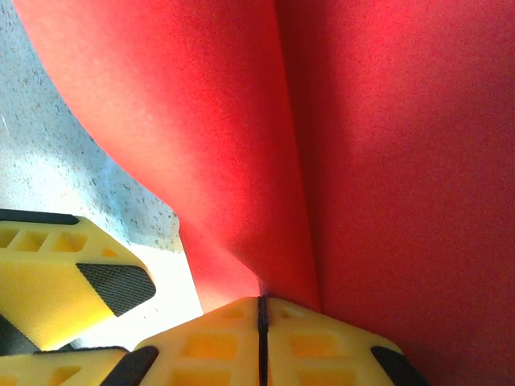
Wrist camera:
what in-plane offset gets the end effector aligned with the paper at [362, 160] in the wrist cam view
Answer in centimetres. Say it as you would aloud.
two centimetres to the right; five centimetres up

